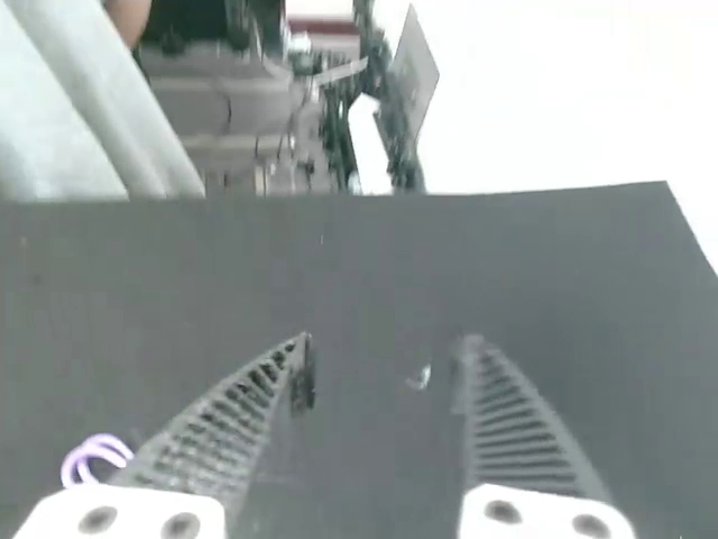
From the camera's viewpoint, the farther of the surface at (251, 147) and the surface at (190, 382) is the surface at (251, 147).
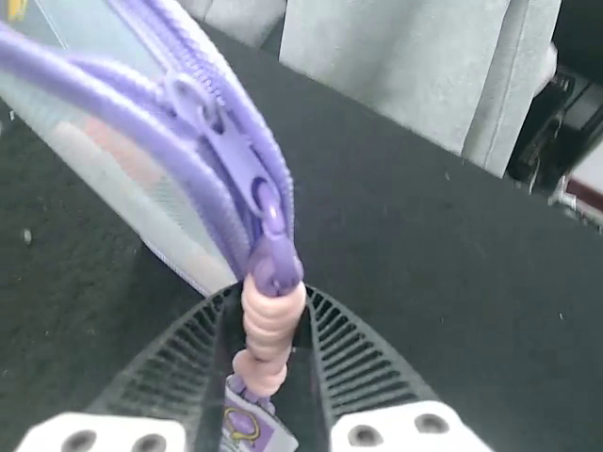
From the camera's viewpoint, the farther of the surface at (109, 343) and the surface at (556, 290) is the surface at (556, 290).
